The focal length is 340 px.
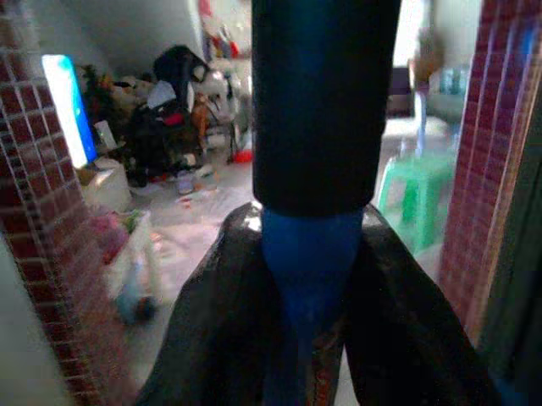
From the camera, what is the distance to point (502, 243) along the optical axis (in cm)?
72.0

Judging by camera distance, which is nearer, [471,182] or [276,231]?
[276,231]

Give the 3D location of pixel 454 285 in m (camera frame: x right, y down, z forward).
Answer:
(0.466, 0.215, 0.862)

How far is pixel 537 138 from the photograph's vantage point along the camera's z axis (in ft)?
2.073

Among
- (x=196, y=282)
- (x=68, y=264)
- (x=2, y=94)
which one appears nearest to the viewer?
(x=196, y=282)

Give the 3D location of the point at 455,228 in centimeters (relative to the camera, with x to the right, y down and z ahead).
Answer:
(46.4, 7.1, 85.6)

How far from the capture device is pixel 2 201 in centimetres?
56.9

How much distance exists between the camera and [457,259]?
0.848 metres

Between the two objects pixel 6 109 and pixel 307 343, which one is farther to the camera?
pixel 6 109

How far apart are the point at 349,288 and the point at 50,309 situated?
76.2 cm

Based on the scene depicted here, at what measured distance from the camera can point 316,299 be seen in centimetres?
6.7

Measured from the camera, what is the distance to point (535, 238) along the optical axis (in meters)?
0.713

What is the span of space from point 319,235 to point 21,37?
0.752 m

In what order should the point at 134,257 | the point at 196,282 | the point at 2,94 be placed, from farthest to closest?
the point at 134,257
the point at 2,94
the point at 196,282

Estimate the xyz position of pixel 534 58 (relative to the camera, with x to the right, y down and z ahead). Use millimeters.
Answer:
(477, -257, 614)

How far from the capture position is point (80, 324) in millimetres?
695

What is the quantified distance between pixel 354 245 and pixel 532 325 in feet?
3.209

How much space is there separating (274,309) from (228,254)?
0.58 inches

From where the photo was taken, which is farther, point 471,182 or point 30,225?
point 471,182

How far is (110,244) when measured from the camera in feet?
3.256

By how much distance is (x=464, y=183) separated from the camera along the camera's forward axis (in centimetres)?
81.7

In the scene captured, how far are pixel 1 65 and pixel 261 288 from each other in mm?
676

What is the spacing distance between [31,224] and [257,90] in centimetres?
67.0
